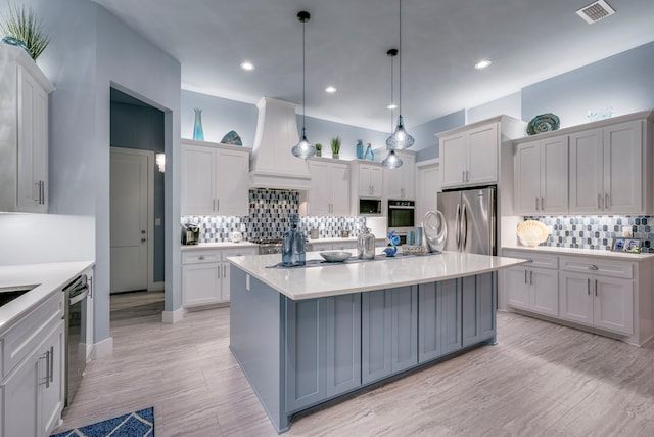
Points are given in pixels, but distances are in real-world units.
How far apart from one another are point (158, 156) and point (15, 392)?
4615 millimetres

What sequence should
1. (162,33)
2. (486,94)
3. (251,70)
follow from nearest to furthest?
(162,33) < (251,70) < (486,94)

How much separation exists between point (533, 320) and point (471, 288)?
1.66 m

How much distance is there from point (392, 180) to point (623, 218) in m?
3.33

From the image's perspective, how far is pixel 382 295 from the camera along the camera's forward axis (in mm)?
2191

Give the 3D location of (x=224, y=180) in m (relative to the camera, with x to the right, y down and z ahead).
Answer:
(-1.50, -0.55, 4.41)

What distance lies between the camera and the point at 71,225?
8.67ft

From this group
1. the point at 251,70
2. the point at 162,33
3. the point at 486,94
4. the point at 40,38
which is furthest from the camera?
the point at 486,94

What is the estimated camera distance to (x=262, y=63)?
3.71m

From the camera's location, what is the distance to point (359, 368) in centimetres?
209

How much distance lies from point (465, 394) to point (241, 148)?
4011 mm

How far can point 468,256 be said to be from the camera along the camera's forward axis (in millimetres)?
2918

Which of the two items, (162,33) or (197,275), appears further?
(197,275)

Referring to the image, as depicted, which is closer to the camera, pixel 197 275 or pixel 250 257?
pixel 250 257

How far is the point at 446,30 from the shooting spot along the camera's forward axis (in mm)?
3037

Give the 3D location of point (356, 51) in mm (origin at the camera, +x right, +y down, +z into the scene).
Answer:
(331, -1894, 3434)

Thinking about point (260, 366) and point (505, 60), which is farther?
point (505, 60)

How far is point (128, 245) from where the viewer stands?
16.6 feet

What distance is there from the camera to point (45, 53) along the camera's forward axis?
8.49 feet

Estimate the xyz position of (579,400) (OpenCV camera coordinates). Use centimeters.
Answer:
(174, 125, 208)

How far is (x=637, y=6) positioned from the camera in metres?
2.71

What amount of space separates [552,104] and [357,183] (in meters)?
3.01

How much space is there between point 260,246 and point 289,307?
2.71m
